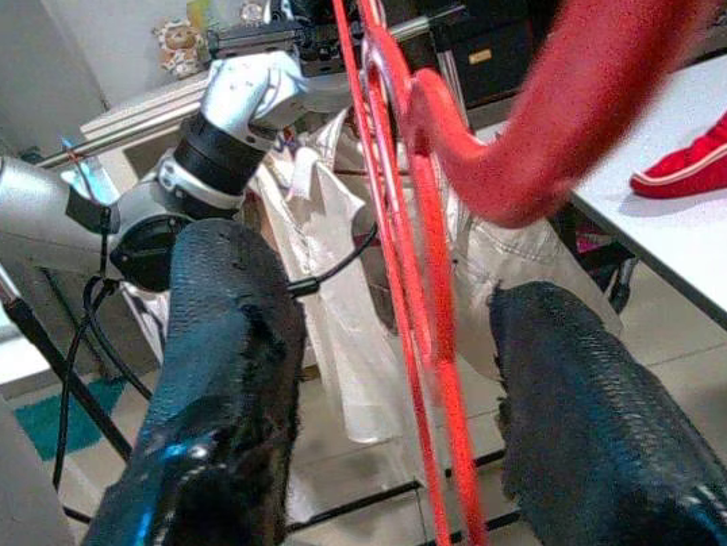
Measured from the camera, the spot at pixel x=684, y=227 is 18.3 inches away.
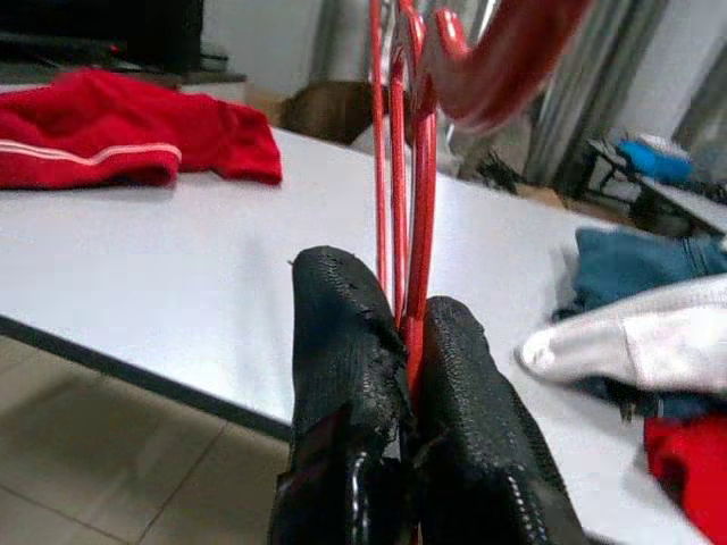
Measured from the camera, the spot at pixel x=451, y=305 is 3.2 inches away.
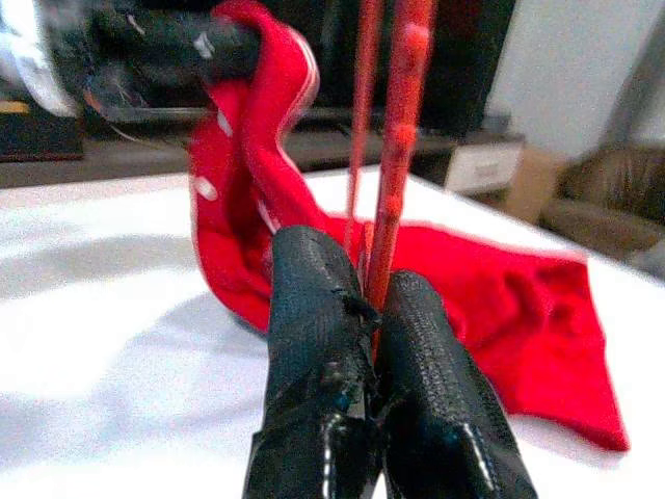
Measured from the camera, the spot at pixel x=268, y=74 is 9.4 inches away.
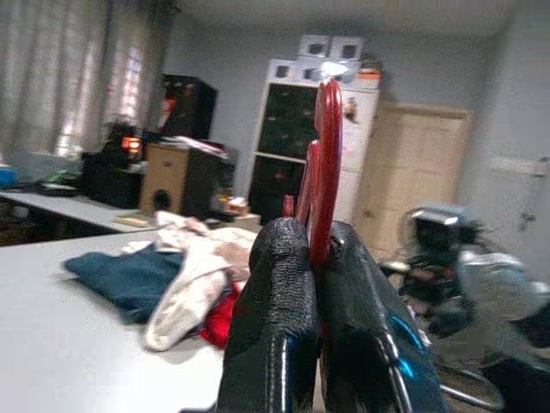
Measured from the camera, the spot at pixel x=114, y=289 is 25.1 inches away.
